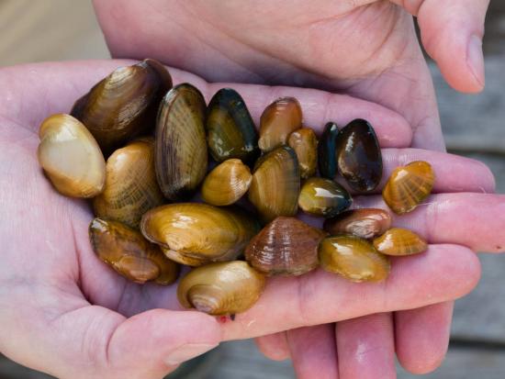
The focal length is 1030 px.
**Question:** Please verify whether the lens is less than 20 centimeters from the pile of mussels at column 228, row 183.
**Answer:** No.

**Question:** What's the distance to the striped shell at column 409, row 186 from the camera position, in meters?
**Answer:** Measured from the camera, the striped shell at column 409, row 186 is 0.317 meters away.

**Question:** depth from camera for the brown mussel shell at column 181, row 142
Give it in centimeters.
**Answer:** The camera sees the brown mussel shell at column 181, row 142 at a depth of 32.4 centimeters.

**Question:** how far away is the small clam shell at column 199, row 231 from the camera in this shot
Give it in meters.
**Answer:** The small clam shell at column 199, row 231 is at a depth of 0.306 meters.

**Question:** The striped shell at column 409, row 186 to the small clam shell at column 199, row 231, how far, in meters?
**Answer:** The estimated distance from the small clam shell at column 199, row 231 to the striped shell at column 409, row 186 is 0.066 meters.

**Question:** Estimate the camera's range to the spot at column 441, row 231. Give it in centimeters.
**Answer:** Looking through the camera, the spot at column 441, row 231 is about 31.3 centimeters away.

